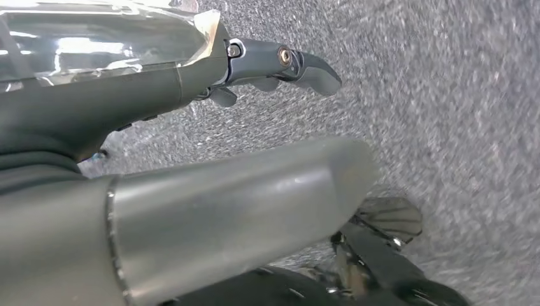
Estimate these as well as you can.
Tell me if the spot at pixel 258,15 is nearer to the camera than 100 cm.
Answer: Yep
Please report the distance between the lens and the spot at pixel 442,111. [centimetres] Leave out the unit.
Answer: 47.2
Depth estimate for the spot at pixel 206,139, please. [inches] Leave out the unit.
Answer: 27.1
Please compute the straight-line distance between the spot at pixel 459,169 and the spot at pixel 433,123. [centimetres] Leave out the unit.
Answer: 8.8
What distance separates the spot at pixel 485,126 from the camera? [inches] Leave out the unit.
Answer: 17.6
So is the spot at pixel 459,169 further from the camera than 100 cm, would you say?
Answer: Nope
